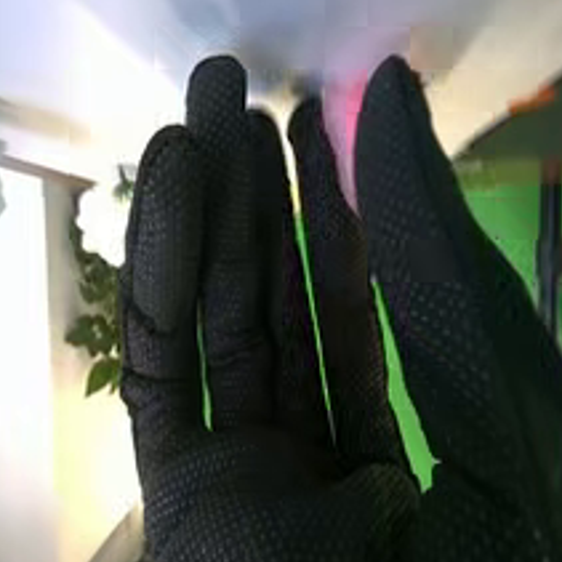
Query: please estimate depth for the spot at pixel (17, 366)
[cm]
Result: Looks like 246.5 cm.
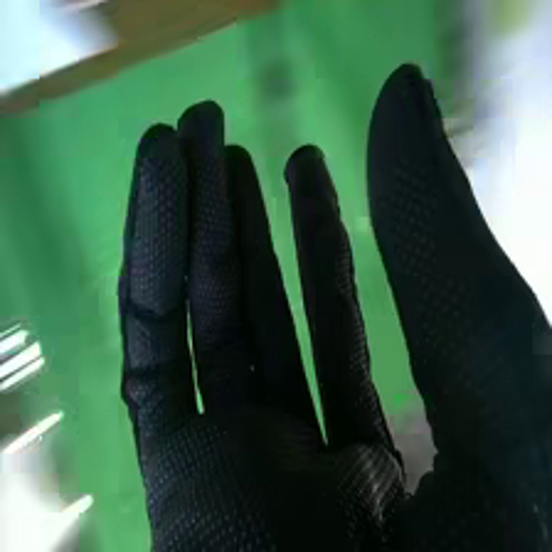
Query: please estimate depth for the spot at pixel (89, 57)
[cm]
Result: Looks like 29.8 cm.
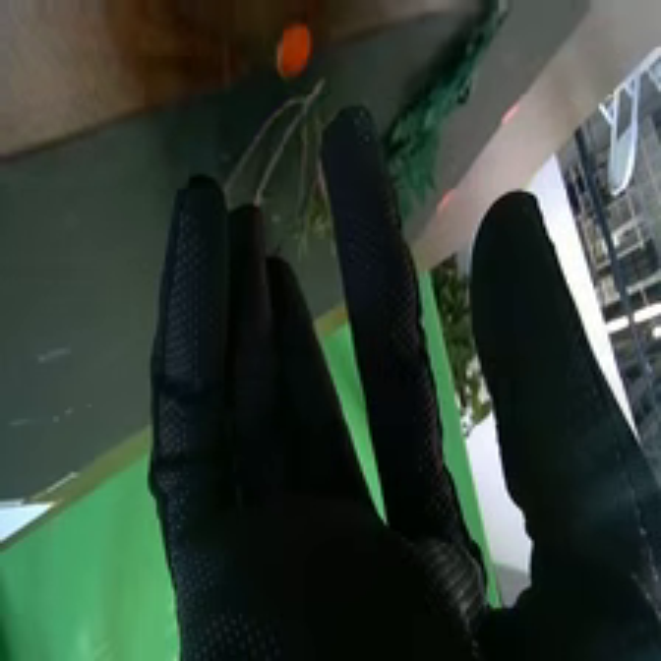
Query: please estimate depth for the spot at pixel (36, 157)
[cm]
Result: Looks like 9.5 cm.
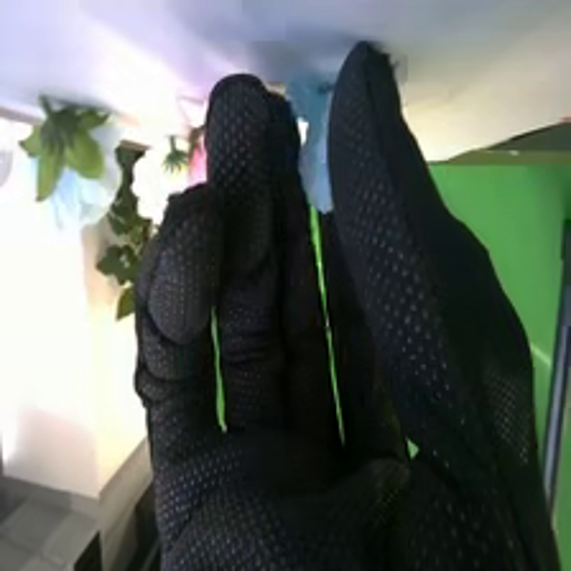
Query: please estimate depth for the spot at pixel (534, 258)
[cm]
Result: Looks like 111.9 cm.
